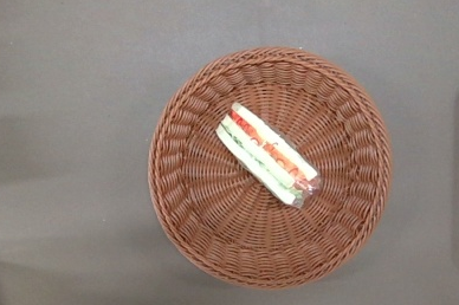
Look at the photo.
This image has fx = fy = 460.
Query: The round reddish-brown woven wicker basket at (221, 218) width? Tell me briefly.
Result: Around 289 mm across.
